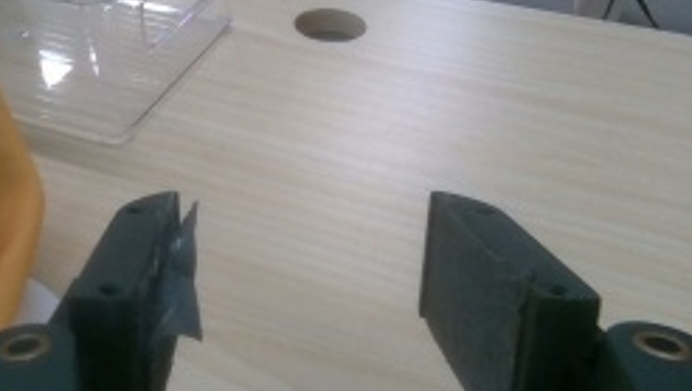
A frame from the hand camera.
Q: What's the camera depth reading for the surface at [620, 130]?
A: 36.5 cm
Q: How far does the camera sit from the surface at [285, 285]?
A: 25.4 cm
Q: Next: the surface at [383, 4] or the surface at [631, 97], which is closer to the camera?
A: the surface at [631, 97]
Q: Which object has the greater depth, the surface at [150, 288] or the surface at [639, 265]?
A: the surface at [639, 265]
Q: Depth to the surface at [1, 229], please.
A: 21.9 cm
